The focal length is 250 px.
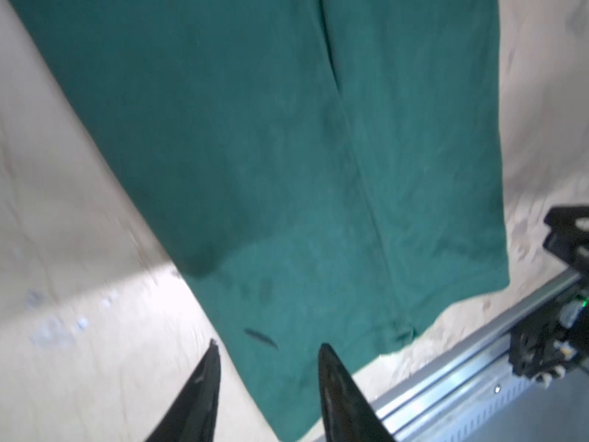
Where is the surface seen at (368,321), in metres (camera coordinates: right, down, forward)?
(0.056, 0.073, 0.201)

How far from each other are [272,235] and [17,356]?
5.44 inches

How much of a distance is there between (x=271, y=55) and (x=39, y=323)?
0.167 metres

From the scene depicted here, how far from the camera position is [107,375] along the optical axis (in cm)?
13.0

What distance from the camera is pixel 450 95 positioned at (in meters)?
0.178

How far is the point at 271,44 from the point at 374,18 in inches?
2.54

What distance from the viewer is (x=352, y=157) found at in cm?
15.6

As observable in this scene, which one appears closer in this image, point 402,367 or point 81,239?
point 81,239

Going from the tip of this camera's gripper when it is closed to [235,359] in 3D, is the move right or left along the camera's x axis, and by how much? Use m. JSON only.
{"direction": "left", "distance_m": 0.029}

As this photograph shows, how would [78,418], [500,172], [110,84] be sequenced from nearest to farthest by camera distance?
[110,84] → [78,418] → [500,172]

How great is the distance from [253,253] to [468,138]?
0.179 metres

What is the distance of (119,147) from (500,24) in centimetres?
25.7

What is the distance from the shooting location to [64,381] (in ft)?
0.397

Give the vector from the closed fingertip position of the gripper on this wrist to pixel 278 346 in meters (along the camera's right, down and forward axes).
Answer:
(-0.002, 0.032, 0.076)

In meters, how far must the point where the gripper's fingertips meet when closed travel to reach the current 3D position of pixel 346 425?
0.034

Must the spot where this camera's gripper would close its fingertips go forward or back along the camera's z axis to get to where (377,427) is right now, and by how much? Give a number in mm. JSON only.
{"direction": "back", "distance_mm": 30}

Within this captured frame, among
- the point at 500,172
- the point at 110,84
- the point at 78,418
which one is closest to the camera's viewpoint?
the point at 110,84

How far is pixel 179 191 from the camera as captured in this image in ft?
0.395

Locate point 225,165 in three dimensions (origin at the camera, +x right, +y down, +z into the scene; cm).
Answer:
(-3.7, -2.7, 12.6)

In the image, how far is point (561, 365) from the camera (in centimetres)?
35.5

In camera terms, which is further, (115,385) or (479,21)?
(479,21)

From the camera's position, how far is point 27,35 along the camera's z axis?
84 mm

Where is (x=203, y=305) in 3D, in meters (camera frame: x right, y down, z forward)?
(-0.054, 0.046, 0.142)

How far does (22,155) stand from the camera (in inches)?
3.62

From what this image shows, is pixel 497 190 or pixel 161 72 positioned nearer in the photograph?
pixel 161 72

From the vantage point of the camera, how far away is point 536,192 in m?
0.260

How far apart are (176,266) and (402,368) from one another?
0.738 feet
